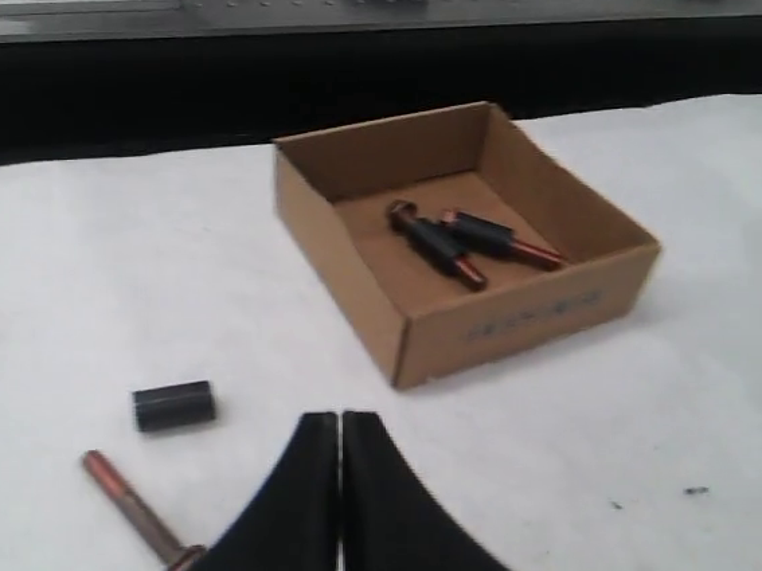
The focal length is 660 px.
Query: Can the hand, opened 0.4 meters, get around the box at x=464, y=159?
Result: Yep
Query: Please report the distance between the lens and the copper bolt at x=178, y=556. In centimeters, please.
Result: Maybe 23.6 centimeters.
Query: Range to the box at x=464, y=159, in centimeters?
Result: The camera is 44.3 centimeters from the box at x=464, y=159.
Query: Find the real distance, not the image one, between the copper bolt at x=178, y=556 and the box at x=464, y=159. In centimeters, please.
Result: About 30.8 centimeters, straight-line.
